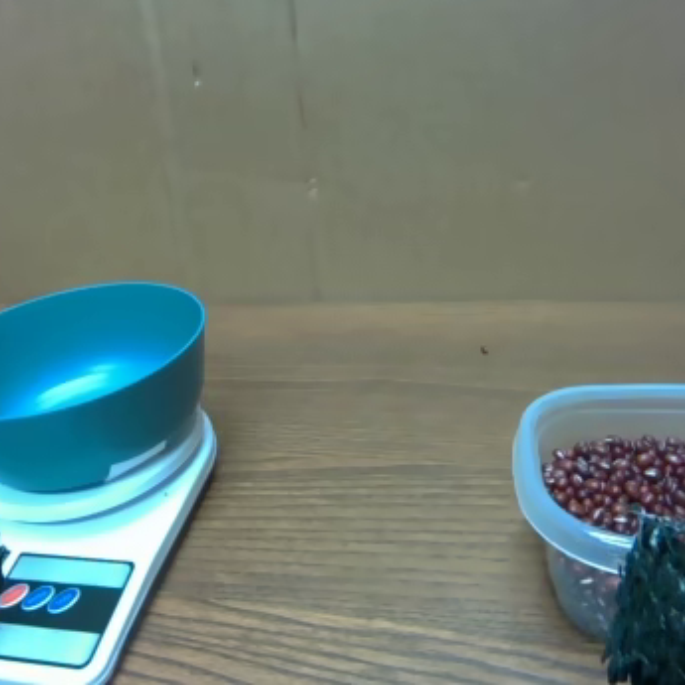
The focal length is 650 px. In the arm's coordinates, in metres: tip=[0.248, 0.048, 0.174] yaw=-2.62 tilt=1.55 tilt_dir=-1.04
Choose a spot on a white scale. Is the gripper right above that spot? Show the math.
White scale: at (92, 539)
Where the gripper would land: below the picture
Error right in the picture ≈ -0.136 m
Error up in the picture ≈ 0.185 m
Picture right, in the arm's axes = (cos(yaw), sin(yaw)) = (cos(-2.62), sin(-2.62)) = (-0.867, -0.498)
Picture up, in the arm's axes = (-sin(yaw), cos(yaw)) = (0.498, -0.867)
Move = error right × picture right + error up × picture up = -0.136 × (-0.867, -0.498) + 0.185 × (0.498, -0.867) = (0.210, -0.093) m
Goal = tip + move = (0.248, 0.048) + (0.210, -0.093) = (0.458, -0.045) m
Distance to move = √(0.210² + (-0.093)²) = 0.230 m
Lined up (within 0.02 m)? 0.230 ≥ 0.02, so no
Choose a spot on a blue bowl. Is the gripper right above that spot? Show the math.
Blue bowl: at (56, 390)
Where the gripper would land: below the picture
Error right in the picture ≈ -0.195 m
Error up in the picture ≈ 0.306 m
Picture right, in the arm's axes = (cos(yaw), sin(yaw)) = (cos(-2.62), sin(-2.62)) = (-0.867, -0.498)
Picture up, in the arm's axes = (-sin(yaw), cos(yaw)) = (0.498, -0.867)
Move = error right × picture right + error up × picture up = -0.195 × (-0.867, -0.498) + 0.306 × (0.498, -0.867) = (0.321, -0.168) m
Goal = tip + move = (0.248, 0.048) + (0.321, -0.168) = (0.569, -0.120) m
Distance to move = √(0.321² + (-0.168)²) = 0.362 m
Lined up (within 0.02 m)? 0.362 ≥ 0.02, so no
